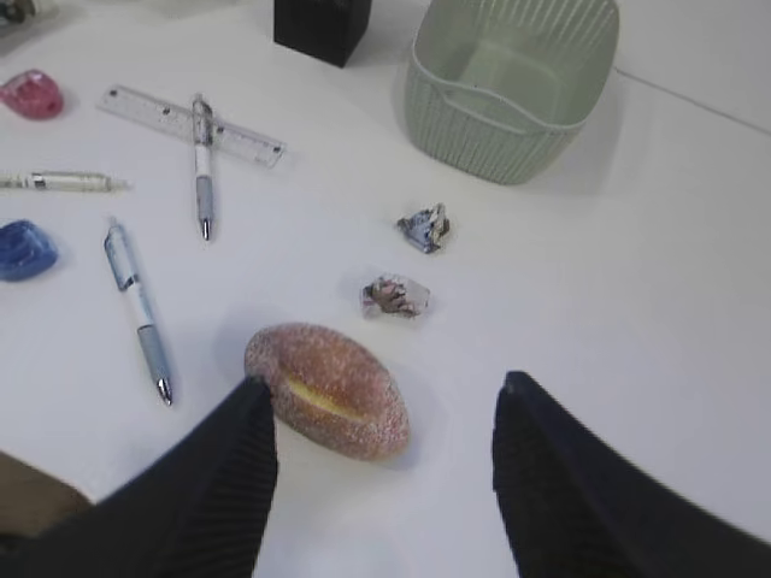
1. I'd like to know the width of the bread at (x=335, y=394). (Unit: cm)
5.9 centimeters.
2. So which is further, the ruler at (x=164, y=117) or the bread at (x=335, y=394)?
The ruler.
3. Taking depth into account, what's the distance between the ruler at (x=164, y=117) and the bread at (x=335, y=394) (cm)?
29.2 centimeters.
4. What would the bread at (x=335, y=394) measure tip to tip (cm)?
11.3 centimeters.
